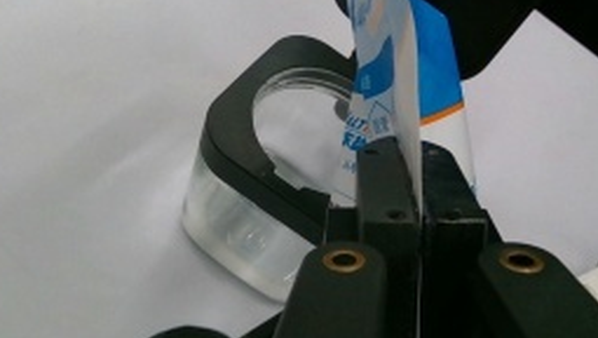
Operator: Range to the spot at (322, 205)? Use a full sentence.
Robot: The image puts the spot at (322, 205) at a depth of 17.0 centimetres.
Operator: Tell me the distance from the camera to the spot at (41, 191). Use a full sentence.
Robot: The spot at (41, 191) lies at roughly 22.9 centimetres from the camera.
Operator: The spot at (409, 315) closer than 20 centimetres to the lens? Reply YES or NO.
Robot: YES.
Operator: depth check: the spot at (580, 106) beyond the spot at (277, 231)? Reply YES or NO.
Robot: YES.
Operator: Is the spot at (245, 203) farther from the camera than the spot at (31, 212), or is it the other way around? Use a full sentence.
Robot: Checking the spot at (245, 203) against the spot at (31, 212), the farther from the camera turns out to be the spot at (31, 212).
Operator: Estimate how far the spot at (245, 203) lies from the spot at (31, 212) in the physical scene. Use a full sentence.
Robot: The straight-line distance between the spot at (31, 212) and the spot at (245, 203) is 10.0 centimetres.
Operator: Quick check: how far is the spot at (41, 191) from the spot at (409, 315)? Use a full sentence.
Robot: The Euclidean distance from the spot at (41, 191) to the spot at (409, 315) measures 19.5 centimetres.
